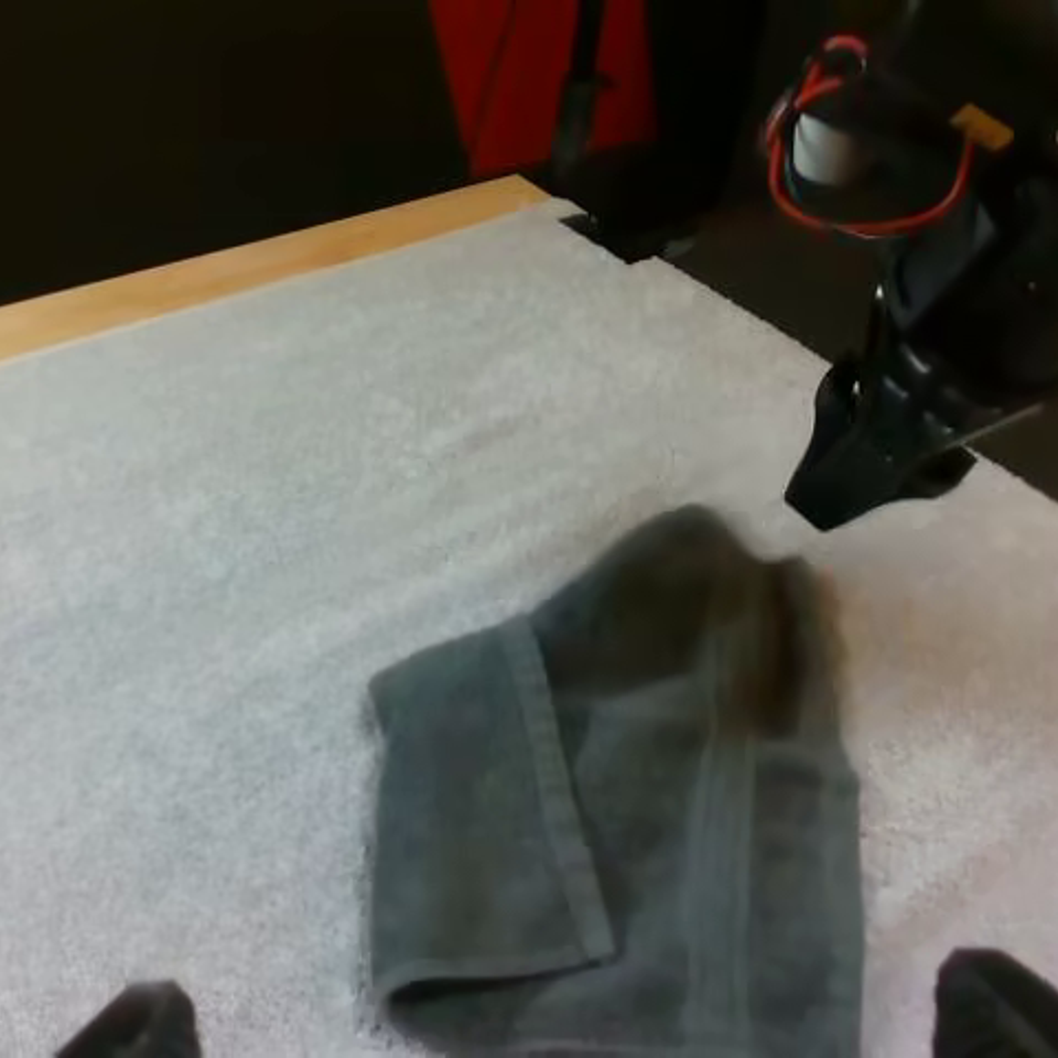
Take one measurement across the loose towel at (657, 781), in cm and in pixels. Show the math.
Real size ≈ 18.1 cm
Endpoints: (378, 781), (856, 781)
Size in the image = 856 - 378 = 478 px
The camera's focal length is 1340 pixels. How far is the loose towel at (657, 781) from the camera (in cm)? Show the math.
Depth = focal length × real size / size in the image = 1340 × 18.1 / 478 = 50.7 cm
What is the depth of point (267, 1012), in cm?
40.8
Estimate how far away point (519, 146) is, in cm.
93.2
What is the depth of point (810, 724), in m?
0.53
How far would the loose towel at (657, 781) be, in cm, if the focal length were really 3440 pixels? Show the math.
Depth = focal length × real size / size in the image = 3440 × 18.1 / 478 = 130.3 cm
